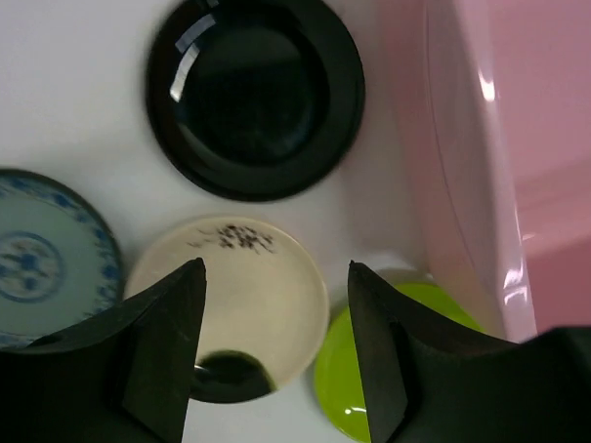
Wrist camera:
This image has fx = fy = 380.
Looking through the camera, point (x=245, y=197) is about 27.8 centimetres away.
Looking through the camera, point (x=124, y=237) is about 28.1 centimetres away.
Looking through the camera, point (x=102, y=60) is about 25.8 centimetres away.
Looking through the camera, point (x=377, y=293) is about 10.7 centimetres away.
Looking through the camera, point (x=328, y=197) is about 29.4 centimetres away.
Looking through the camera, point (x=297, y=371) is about 31.1 centimetres away.
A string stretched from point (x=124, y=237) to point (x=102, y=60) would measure 12.3 centimetres.
